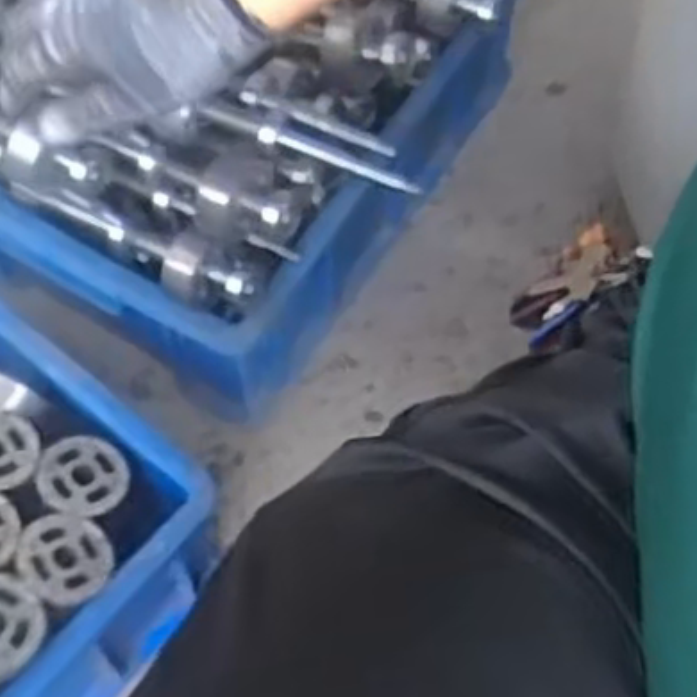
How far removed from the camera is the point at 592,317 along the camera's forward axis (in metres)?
0.550

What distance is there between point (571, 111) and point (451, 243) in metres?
0.162

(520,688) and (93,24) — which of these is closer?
(520,688)

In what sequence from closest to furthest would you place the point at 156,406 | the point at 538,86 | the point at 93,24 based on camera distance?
the point at 93,24
the point at 156,406
the point at 538,86

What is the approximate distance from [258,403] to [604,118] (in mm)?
371

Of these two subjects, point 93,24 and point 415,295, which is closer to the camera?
point 93,24

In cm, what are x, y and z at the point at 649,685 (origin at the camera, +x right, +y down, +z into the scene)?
(9.1, 10.1, 37.9)

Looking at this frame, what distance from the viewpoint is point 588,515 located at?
407mm

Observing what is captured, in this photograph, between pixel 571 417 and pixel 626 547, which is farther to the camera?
pixel 571 417

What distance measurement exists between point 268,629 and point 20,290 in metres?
0.599

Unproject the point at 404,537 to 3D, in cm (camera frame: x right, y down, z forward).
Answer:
(1.9, 6.2, 41.1)

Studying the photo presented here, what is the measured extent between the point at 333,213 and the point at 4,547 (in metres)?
0.288

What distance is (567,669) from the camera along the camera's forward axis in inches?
14.65

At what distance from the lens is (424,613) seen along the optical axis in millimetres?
374

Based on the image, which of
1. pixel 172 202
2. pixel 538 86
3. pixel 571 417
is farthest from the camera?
pixel 538 86

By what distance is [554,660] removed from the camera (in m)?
0.372

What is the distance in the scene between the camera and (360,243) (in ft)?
3.096

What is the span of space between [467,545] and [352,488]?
0.241ft

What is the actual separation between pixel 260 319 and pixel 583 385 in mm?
326

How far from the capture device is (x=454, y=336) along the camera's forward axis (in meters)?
0.907

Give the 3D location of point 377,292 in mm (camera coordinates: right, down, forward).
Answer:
(22, -42, 916)

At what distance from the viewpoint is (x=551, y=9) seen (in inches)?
39.26

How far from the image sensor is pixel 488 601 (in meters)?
0.380
